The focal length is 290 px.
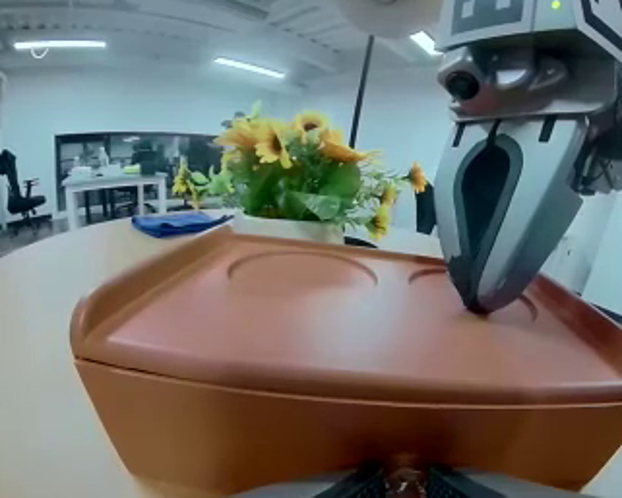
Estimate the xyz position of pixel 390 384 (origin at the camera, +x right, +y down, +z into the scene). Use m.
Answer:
(0.021, 0.039, 0.076)

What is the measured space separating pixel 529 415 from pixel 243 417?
94 mm

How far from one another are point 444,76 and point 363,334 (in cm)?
12.9

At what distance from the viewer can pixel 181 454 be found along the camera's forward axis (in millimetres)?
95

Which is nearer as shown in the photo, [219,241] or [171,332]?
[171,332]

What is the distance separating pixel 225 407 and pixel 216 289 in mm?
58

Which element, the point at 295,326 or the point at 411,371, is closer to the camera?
the point at 411,371

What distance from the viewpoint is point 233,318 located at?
108 millimetres

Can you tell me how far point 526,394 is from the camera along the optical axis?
68mm

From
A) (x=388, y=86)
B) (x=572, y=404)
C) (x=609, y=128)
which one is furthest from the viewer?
(x=388, y=86)

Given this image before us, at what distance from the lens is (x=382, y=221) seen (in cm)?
28.4

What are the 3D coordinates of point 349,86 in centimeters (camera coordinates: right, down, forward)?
(46.5, -252.6, 442.3)

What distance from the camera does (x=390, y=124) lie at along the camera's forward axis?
392.5cm

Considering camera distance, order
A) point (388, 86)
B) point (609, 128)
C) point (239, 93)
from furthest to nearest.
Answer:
point (239, 93)
point (388, 86)
point (609, 128)

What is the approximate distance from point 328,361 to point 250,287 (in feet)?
0.20

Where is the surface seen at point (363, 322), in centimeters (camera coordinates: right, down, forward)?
(1.9, 2.8, 10.9)

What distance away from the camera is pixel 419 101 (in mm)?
3589

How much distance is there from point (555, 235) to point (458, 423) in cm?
9.2

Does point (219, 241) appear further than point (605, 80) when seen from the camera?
Yes

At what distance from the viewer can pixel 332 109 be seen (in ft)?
15.40

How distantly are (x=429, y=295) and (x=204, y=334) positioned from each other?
10.4cm

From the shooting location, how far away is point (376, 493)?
3.28 inches

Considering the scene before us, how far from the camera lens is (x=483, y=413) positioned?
0.228 feet
